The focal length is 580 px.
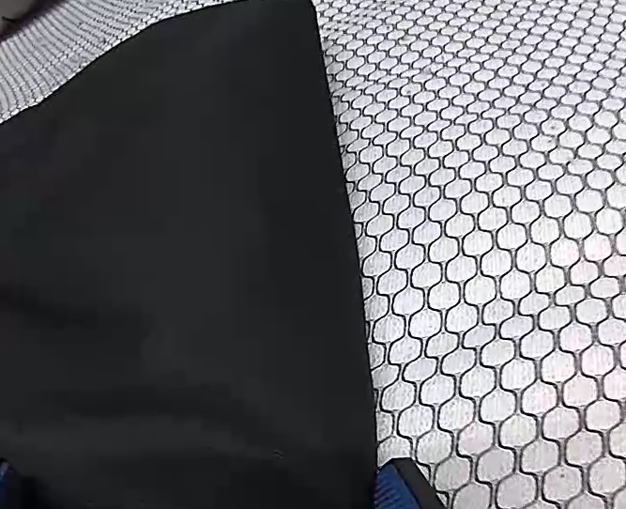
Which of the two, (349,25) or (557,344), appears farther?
(349,25)

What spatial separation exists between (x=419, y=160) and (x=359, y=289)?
6.7 cm

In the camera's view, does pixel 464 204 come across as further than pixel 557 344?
Yes

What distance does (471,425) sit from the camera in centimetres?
15.5

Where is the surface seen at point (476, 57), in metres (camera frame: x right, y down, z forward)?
(0.084, -0.097, 0.268)

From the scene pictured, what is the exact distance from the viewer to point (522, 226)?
193 mm

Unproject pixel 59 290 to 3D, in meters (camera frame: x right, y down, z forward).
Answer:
(-0.098, 0.013, 0.210)

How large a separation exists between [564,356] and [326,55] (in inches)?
8.42

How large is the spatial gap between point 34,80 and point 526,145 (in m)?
0.441

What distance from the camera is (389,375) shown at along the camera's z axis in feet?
0.570

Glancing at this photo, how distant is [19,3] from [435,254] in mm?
660

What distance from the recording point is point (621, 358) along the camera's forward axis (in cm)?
15.3

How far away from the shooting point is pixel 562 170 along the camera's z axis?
204mm

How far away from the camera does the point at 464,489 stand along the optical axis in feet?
0.470

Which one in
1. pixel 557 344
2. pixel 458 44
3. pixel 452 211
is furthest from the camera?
pixel 458 44

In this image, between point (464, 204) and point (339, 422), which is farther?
point (464, 204)

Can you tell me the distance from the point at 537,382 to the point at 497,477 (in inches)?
1.20

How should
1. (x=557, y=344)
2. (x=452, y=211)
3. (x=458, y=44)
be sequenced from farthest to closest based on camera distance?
(x=458, y=44)
(x=452, y=211)
(x=557, y=344)

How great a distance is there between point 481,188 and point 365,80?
0.330 ft

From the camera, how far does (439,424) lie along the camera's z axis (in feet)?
0.518

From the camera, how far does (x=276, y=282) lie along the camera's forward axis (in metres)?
0.199

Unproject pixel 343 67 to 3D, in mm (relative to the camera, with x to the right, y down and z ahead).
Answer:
(19, -99, 296)

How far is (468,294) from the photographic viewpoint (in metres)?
0.183
